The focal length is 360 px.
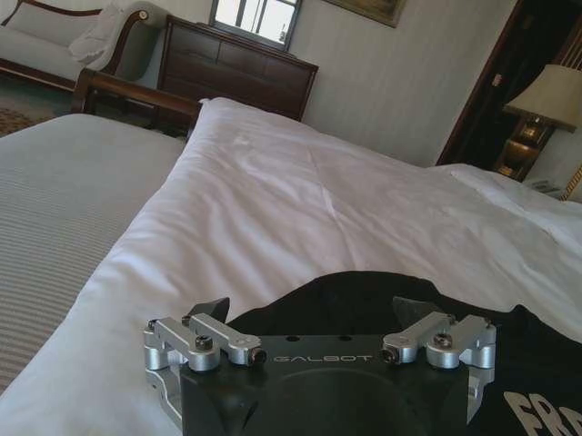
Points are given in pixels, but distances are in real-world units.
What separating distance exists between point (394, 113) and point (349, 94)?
19.24 inches

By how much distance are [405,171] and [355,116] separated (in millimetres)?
2317

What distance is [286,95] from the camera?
284.7 centimetres

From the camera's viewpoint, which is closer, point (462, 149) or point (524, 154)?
point (524, 154)

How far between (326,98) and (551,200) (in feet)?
7.501

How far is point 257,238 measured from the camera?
0.493m

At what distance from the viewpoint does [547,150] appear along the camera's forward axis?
244.1cm

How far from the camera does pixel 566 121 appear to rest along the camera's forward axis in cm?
212.3

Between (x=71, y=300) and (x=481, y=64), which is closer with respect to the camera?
(x=71, y=300)

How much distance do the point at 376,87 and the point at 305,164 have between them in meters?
2.838

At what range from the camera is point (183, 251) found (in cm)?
40.8

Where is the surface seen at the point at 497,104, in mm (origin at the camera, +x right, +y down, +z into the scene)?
(1919, -1115, 3339)

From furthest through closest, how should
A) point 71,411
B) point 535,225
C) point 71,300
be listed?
point 535,225 → point 71,300 → point 71,411

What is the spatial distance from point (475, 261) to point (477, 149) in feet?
10.737

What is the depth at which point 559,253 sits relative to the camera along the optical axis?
0.944 metres

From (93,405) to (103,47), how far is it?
2.860m

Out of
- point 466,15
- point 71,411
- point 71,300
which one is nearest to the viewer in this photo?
point 71,411

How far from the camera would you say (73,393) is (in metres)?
0.226

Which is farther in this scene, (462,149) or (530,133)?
(462,149)

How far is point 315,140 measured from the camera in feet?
4.045

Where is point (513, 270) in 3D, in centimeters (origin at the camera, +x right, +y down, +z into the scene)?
(43.8, 9.5, 70.9)

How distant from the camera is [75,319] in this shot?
297 millimetres

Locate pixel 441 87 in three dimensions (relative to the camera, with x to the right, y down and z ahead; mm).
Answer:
(1421, -1296, 3418)
